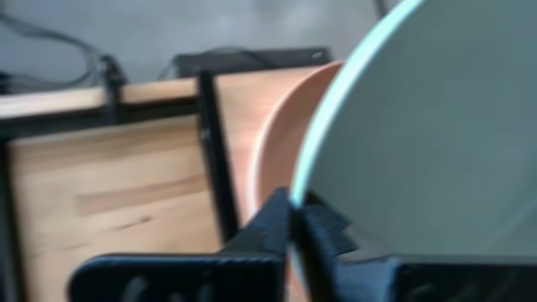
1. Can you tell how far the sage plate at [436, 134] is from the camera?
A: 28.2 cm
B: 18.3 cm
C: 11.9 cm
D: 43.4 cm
C: 11.9 cm
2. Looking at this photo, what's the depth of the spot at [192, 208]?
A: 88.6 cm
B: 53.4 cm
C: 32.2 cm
C: 32.2 cm
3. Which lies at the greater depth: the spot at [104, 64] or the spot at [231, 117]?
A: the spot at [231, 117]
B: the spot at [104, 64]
B: the spot at [104, 64]
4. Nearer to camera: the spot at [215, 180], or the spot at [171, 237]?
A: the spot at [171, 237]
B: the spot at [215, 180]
B: the spot at [215, 180]
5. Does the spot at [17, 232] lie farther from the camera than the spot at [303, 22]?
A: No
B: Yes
A: No
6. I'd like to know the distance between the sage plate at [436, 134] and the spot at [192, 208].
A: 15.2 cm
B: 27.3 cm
B: 27.3 cm
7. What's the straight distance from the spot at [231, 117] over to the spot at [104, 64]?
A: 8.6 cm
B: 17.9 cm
B: 17.9 cm
